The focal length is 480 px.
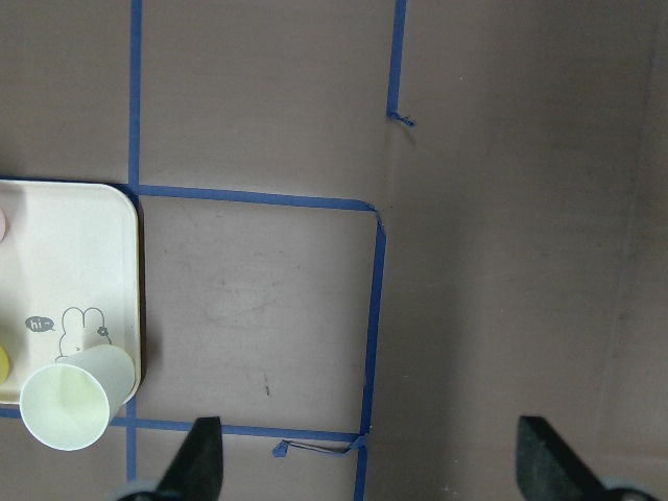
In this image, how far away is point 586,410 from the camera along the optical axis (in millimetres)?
496

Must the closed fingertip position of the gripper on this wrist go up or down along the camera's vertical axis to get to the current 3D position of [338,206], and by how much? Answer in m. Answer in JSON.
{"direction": "up", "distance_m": 0.102}

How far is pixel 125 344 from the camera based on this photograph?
1.598 feet

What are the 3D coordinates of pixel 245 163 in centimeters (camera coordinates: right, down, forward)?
(-8.6, -8.5, 46.1)

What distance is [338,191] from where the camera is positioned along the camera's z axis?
0.464m

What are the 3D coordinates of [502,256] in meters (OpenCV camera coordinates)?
(0.162, 0.004, 0.472)

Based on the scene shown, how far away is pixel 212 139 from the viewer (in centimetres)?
45.8

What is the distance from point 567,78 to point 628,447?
14.92 inches

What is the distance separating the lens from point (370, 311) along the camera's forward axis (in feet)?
1.580

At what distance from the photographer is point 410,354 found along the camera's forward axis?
488mm

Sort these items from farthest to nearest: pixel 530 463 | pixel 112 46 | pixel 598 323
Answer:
pixel 598 323
pixel 112 46
pixel 530 463

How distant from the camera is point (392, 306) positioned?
48.1cm

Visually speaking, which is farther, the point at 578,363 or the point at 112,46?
the point at 578,363

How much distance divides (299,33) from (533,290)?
0.332m

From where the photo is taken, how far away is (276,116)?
454 mm

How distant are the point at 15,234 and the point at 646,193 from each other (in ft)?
2.008

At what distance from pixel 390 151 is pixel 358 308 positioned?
0.156 meters

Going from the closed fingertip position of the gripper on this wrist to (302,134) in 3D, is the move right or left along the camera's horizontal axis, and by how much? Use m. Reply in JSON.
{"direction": "left", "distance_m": 0.045}

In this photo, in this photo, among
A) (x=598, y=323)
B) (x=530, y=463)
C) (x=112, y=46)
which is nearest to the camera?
(x=530, y=463)

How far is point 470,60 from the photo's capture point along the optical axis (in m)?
0.446

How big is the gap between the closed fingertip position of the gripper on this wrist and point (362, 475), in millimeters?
390

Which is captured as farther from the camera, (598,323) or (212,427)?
(598,323)

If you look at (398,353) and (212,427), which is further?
(398,353)

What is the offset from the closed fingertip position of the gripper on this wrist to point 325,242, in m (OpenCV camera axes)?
(-0.024, -0.067, 0.311)

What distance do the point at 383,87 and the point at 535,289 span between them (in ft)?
0.806

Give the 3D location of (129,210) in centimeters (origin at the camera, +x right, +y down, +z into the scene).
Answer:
(-19.6, -4.0, 46.0)

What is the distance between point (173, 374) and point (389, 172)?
0.297 meters
